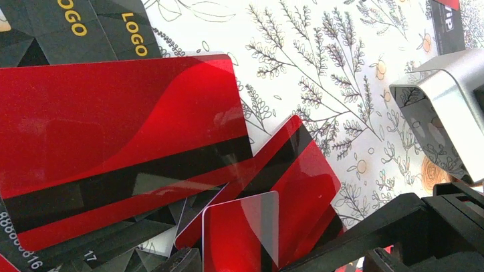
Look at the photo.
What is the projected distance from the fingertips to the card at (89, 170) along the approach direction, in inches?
About 0.5 inches.
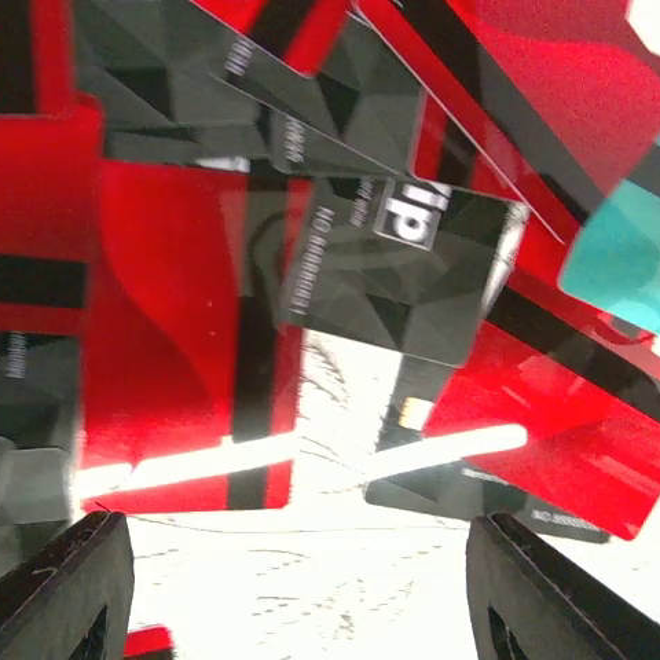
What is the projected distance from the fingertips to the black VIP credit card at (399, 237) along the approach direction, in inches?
About 3.0 inches.
